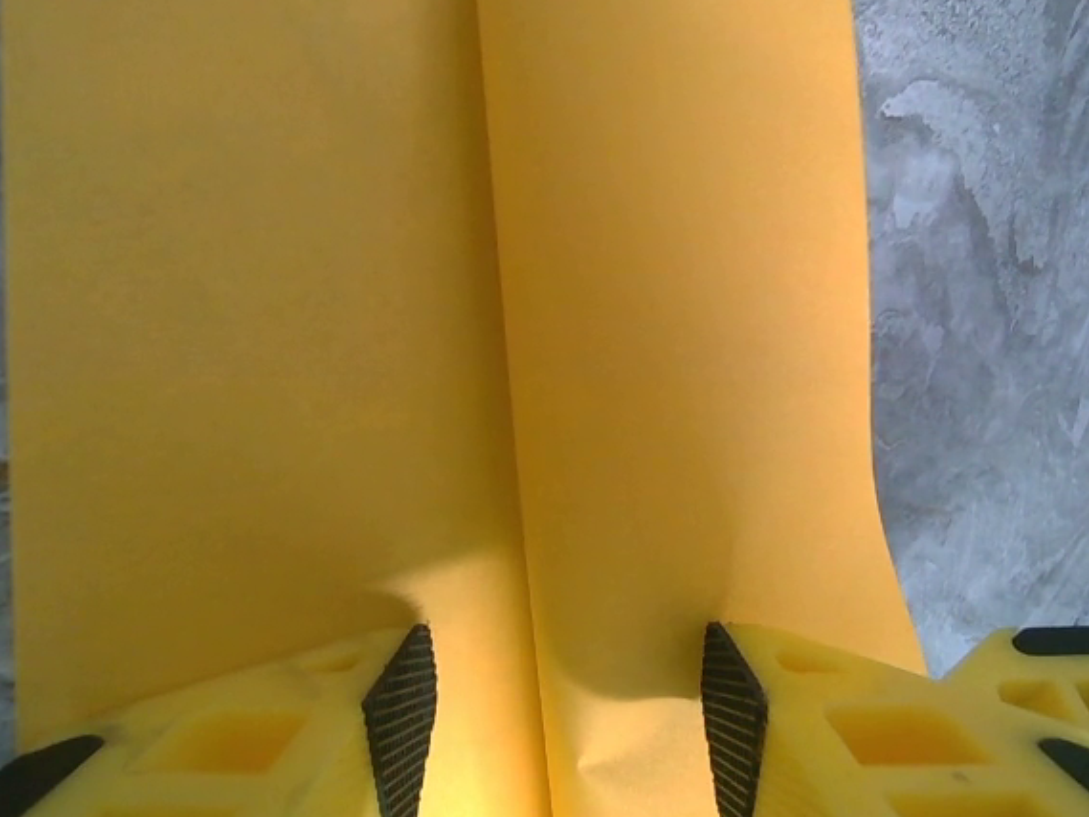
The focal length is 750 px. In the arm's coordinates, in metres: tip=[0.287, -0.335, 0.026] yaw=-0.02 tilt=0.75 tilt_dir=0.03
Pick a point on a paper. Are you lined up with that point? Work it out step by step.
Paper: at (266, 467)
Going straight down, the gripper lands at: (550, 652)
Gap right in the picture ≈ -0.028 m
Gap up in the picture ≈ 0.033 m
Picture right, in the arm's axes = (cos(yaw), sin(yaw)) = (cos(-0.02), sin(-0.02)) = (1.000, -0.020)
Picture up, in the arm's axes = (-sin(yaw), cos(yaw)) = (0.020, 1.000)
Move = gap right * picture right + gap up * picture up = -0.028 * (1.000, -0.020) + 0.033 * (0.020, 1.000) = (-0.027, 0.034) m
New position = tip + move = (0.287, -0.335) + (-0.027, 0.034) = (0.260, -0.301) m
Distance to move = sqrt((-0.027)^2 + 0.034^2) = 0.043 m
Lined up (within 0.02 m)? 0.043 >= 0.02, so no
